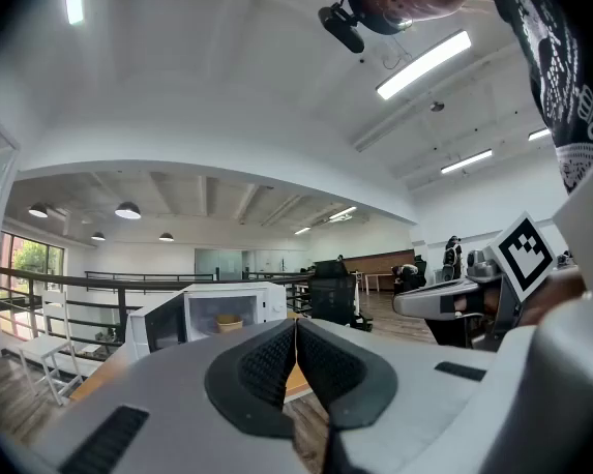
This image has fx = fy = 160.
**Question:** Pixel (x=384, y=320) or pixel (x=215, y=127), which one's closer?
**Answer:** It's pixel (x=215, y=127).

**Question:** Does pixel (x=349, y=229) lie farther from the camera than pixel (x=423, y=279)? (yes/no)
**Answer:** yes

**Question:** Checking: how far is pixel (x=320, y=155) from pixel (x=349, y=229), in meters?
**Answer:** I get 3.96 meters.

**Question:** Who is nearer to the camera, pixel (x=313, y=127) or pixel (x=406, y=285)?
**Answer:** Should be pixel (x=313, y=127).

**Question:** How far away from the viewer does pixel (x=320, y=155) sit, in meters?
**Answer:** Pixel (x=320, y=155) sits about 2.38 meters away.

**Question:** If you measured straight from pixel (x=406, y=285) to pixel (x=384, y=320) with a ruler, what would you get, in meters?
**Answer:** My estimate is 1.57 meters.

